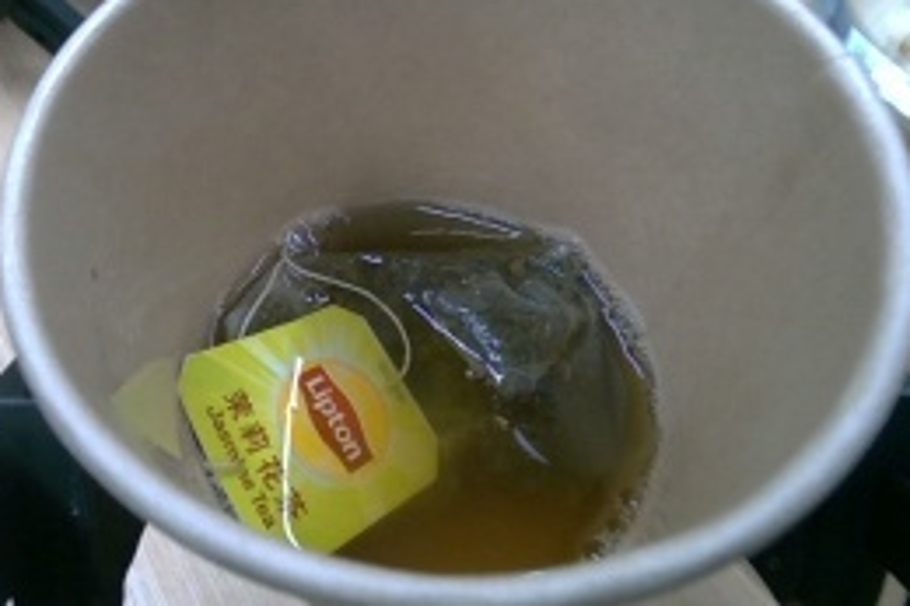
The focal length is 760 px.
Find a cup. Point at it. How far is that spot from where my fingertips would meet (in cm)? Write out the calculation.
Where the fingertips would meet: pixel (412, 289), depth ≈ 11.2 cm
Cup: pixel (474, 43), depth ≈ 9.7 cm
Forward = object depth − fingertip depth = 9.7 − 11.2 = -1.5 cm
Right of the fingertips ≈ 0.7 cm
Down from the fingertips ≈ -3.2 cm
Distance = √(forward² + right² + down²) = √((-1.5)² + 0.7² + (-3.2)²) = 3.6 cm
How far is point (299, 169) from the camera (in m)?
0.11
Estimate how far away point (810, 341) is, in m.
0.07
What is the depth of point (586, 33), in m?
0.09
